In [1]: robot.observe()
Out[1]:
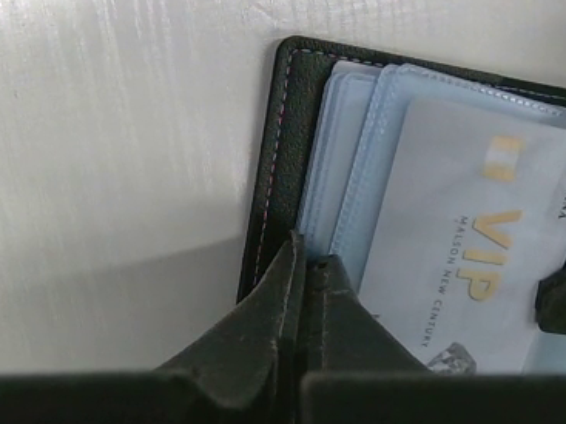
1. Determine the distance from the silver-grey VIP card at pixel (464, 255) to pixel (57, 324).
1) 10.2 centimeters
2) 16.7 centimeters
1
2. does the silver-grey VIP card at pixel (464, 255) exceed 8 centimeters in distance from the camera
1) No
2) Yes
2
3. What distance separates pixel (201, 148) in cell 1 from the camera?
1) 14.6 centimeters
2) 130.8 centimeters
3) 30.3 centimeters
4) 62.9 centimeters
1
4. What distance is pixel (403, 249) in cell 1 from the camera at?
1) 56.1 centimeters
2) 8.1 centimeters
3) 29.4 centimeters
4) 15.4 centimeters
4
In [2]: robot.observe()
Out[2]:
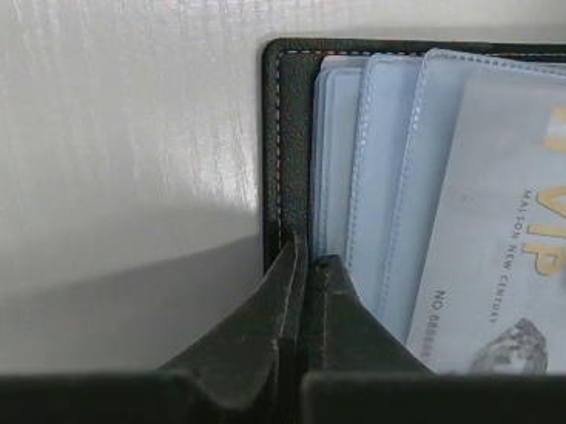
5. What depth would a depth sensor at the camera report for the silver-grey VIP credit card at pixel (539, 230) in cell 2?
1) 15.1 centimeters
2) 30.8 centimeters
1
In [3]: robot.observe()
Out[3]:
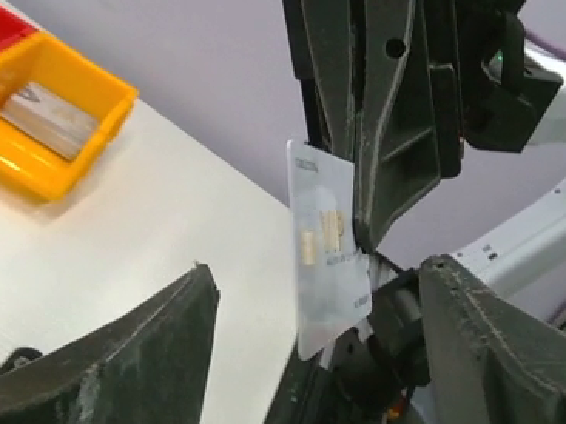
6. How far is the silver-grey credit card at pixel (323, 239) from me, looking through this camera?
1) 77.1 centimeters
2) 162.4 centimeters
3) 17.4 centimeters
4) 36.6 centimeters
3
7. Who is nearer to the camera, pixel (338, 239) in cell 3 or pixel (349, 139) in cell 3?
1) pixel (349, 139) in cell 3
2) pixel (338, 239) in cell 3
2
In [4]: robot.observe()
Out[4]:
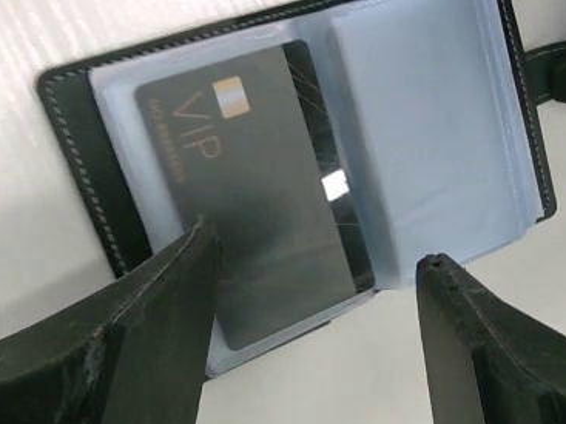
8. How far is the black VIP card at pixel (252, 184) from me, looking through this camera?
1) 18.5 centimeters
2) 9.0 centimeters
1
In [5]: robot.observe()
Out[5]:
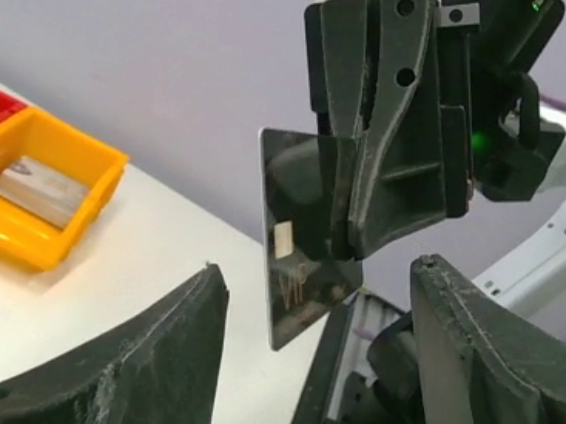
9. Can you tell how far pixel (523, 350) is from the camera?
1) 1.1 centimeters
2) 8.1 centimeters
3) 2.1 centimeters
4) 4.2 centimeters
2
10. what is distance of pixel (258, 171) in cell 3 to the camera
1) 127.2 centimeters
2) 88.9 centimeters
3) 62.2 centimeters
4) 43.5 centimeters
2
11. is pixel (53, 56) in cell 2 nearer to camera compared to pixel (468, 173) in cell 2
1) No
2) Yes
2
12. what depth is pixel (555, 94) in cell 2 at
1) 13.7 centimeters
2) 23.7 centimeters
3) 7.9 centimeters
1
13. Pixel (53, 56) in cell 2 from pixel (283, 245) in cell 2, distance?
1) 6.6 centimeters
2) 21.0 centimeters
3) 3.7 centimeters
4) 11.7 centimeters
1
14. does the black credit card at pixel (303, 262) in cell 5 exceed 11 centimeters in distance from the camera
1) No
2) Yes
2
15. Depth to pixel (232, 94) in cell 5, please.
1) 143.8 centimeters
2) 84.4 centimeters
2
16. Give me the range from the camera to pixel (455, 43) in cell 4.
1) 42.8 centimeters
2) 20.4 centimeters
2
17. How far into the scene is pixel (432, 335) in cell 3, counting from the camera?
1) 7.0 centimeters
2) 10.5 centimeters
2
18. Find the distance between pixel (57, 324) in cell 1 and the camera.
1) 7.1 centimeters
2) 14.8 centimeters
2
